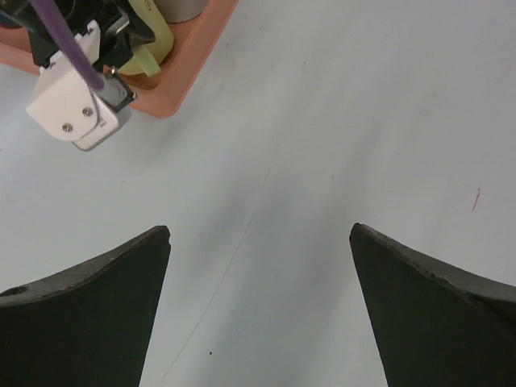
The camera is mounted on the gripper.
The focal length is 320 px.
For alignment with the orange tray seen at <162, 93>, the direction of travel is left.
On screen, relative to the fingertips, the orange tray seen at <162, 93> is higher.
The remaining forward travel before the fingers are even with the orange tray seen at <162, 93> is 23.1 cm.
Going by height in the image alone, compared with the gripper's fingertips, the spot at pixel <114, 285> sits lower.
